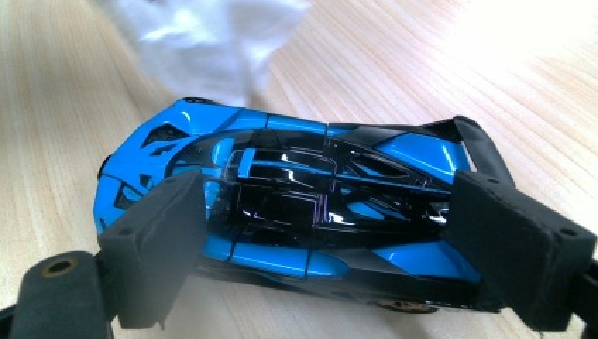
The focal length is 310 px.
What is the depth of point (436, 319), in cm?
10.9
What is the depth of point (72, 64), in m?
0.178
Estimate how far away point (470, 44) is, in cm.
19.4
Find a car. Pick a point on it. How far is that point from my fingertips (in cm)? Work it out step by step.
Where the fingertips would meet: at (322, 186), depth ≈ 11.2 cm
Car: at (326, 194), depth ≈ 9.8 cm
Forward = object depth - fingertip depth = 9.8 - 11.2 = -1.4 cm
Right of the fingertips ≈ 0.0 cm
Down from the fingertips ≈ 0.2 cm
Distance = √(forward² + right² + down²) = √((-1.4)² + 0.0² + 0.2²) = 1.4 cm
